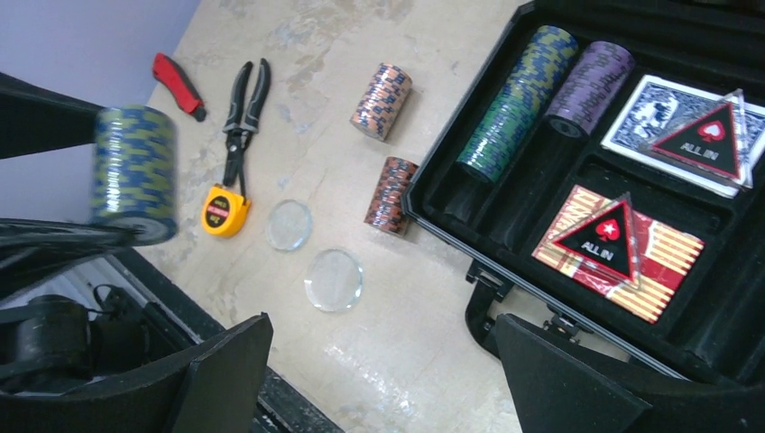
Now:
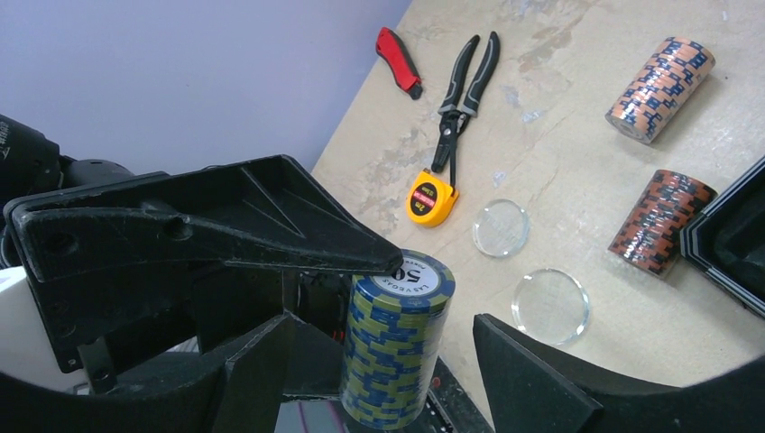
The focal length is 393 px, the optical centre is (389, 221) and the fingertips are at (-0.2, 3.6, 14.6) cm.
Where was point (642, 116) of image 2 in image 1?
[372, 120]
